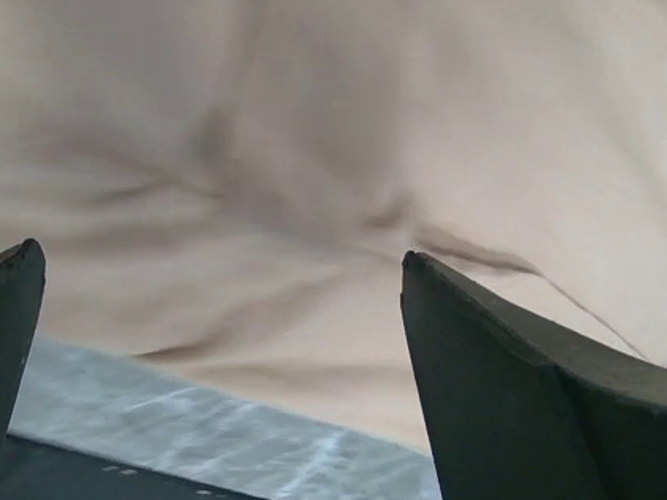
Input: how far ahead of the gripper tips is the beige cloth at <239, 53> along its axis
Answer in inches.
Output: 2.7 inches
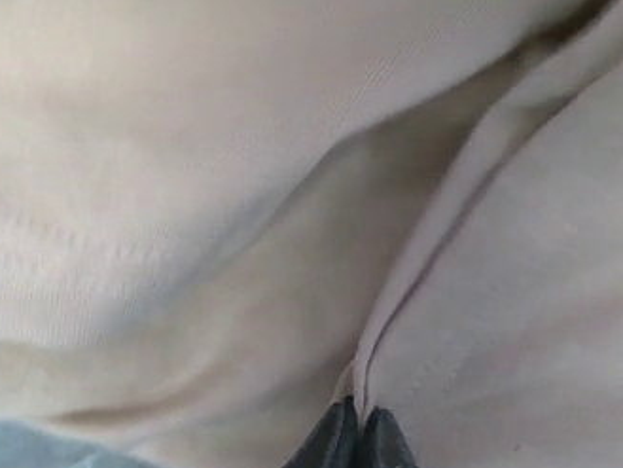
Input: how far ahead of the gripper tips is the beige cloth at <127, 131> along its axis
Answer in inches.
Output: 0.6 inches
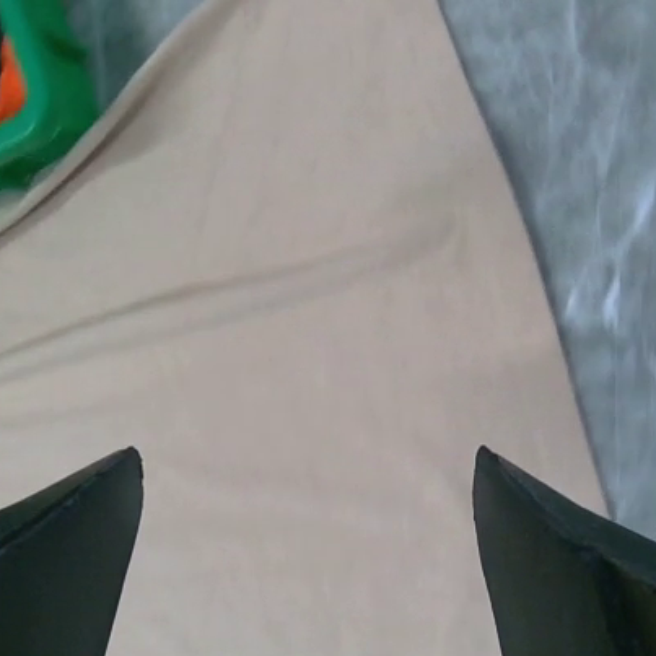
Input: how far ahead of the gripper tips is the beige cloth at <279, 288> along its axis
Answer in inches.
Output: 6.1 inches
